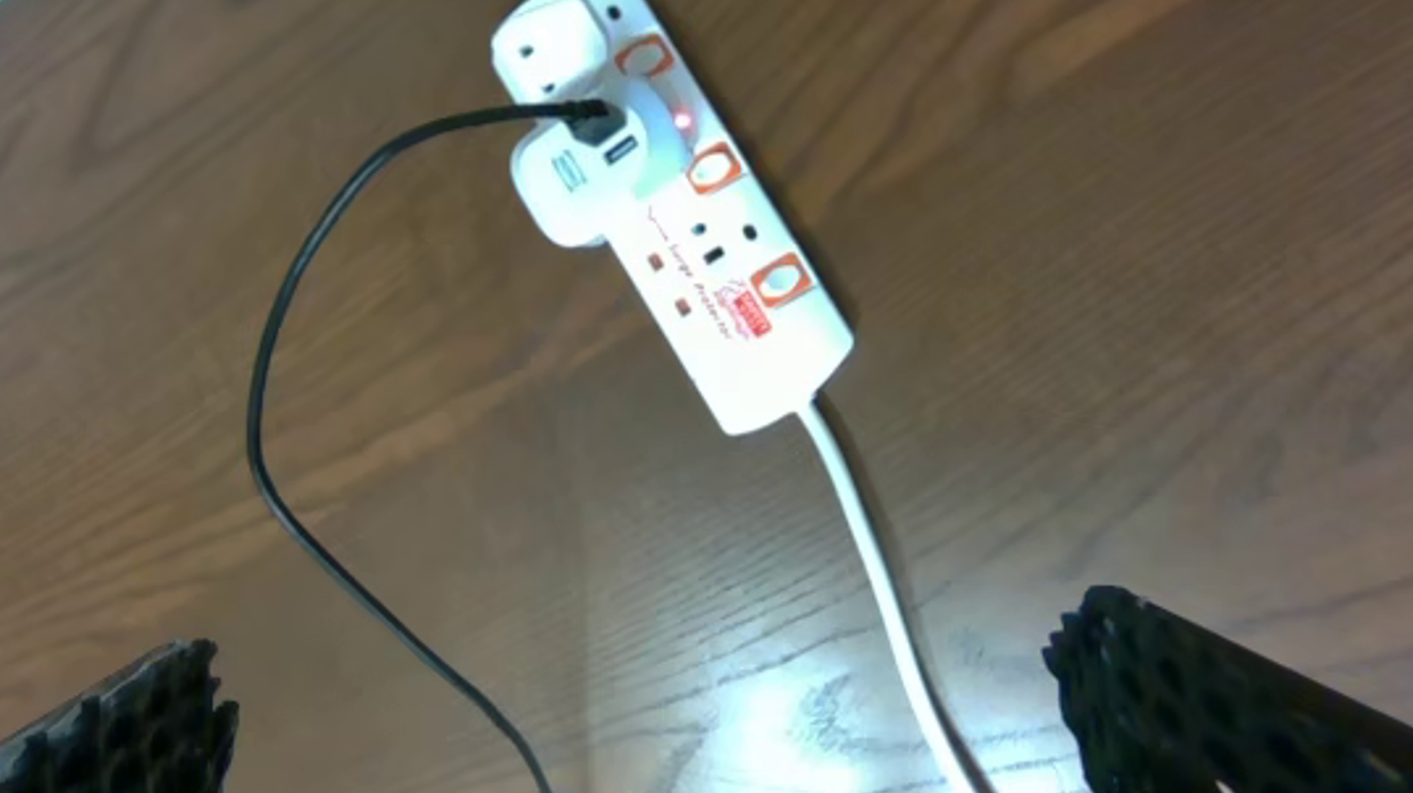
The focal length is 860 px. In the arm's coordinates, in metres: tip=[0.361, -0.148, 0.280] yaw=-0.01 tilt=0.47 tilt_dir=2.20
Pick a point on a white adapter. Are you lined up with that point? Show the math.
White adapter: at (634, 182)
Going straight down, the gripper lands at: (801, 422)
Error right in the image ≈ -0.061 m
Error up in the image ≈ 0.096 m
Image right, in the arm's axes = (cos(yaw), sin(yaw)) = (cos(-0.01), sin(-0.01)) = (1.000, -0.010)
Image up, in the arm's axes = (-sin(yaw), cos(yaw)) = (0.010, 1.000)
Move = error right × image right + error up × image up = -0.061 × (1.000, -0.010) + 0.096 × (0.010, 1.000) = (-0.060, 0.097) m
Target = tip + move = (0.361, -0.148) + (-0.060, 0.097) = (0.301, -0.051) m
Distance to move = √((-0.060)² + 0.097²) = 0.114 m
Lined up (within 0.02 m)? 0.114 ≥ 0.02, so no
